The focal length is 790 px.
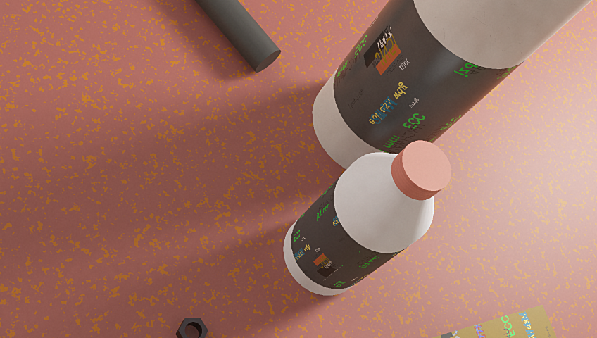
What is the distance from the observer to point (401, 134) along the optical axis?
0.530 metres

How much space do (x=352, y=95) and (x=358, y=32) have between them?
12.9cm

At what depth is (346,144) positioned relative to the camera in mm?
563

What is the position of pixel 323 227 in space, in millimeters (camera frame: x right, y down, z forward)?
(15, 35, 477)

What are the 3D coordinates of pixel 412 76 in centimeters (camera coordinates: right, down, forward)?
(7.0, -5.7, 48.3)

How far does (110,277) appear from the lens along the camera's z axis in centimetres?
48.5

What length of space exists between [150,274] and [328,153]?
164 millimetres

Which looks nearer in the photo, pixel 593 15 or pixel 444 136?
pixel 444 136

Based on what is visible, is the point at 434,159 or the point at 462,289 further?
the point at 462,289

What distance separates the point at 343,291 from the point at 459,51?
0.184m

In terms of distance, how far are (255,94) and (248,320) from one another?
170 millimetres

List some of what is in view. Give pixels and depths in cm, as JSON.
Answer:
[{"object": "bottle", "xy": [366, 217], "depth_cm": 44.3}, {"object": "nut", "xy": [194, 323], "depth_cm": 48.6}]

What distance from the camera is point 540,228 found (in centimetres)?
62.8

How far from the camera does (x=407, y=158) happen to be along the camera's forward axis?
1.387ft

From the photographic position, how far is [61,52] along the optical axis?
0.539m

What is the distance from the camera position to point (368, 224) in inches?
17.49

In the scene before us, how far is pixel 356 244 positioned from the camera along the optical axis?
0.460 metres

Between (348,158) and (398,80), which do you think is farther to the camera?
(348,158)
